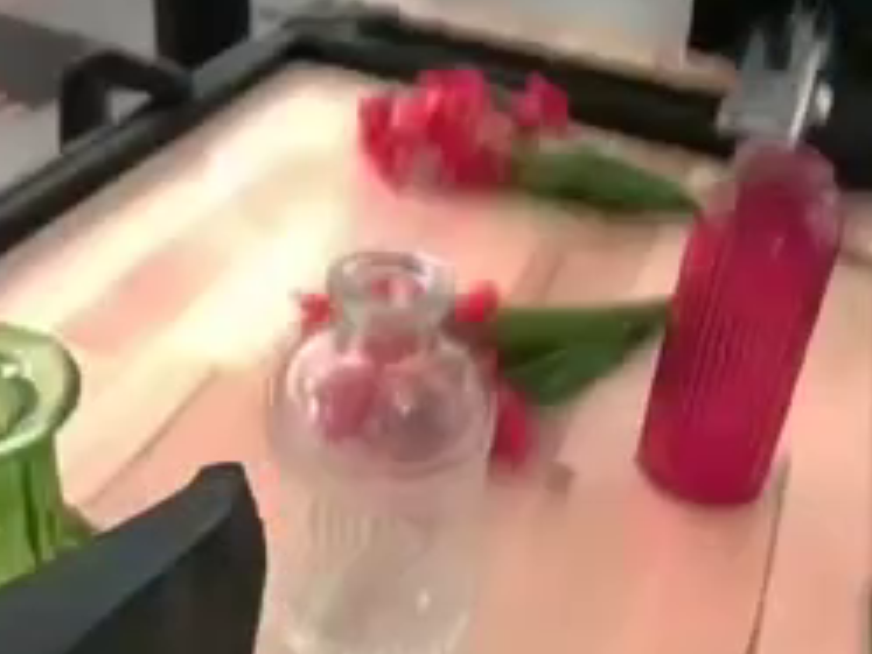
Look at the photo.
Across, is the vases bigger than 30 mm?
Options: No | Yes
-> Yes
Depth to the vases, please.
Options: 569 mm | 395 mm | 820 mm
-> 395 mm
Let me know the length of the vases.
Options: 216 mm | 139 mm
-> 139 mm
